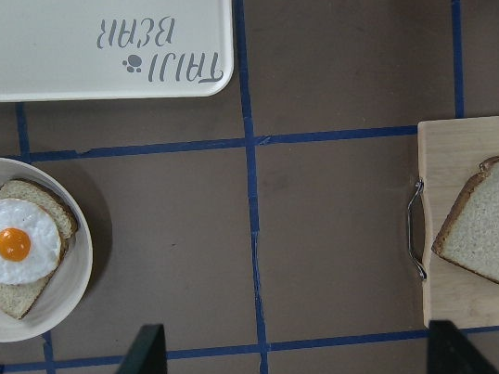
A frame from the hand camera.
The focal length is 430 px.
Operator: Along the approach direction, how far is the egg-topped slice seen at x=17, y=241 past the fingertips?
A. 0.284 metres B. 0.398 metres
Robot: A
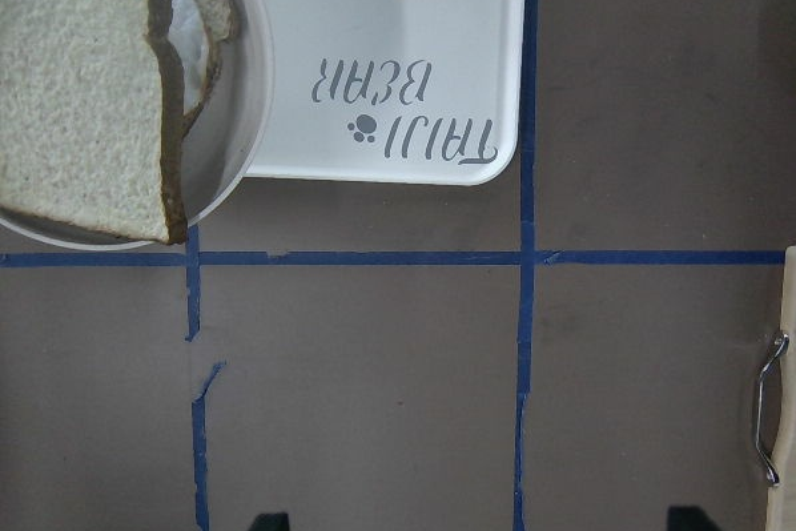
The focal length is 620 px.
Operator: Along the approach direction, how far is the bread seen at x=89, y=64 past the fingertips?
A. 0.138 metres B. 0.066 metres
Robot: A
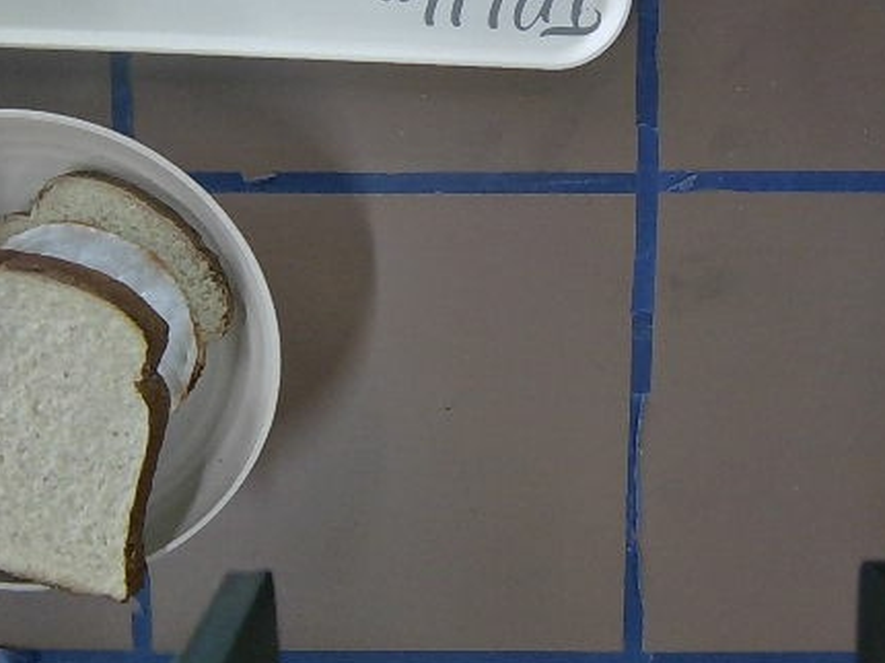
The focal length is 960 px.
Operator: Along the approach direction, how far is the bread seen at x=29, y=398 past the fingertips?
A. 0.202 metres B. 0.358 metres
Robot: A
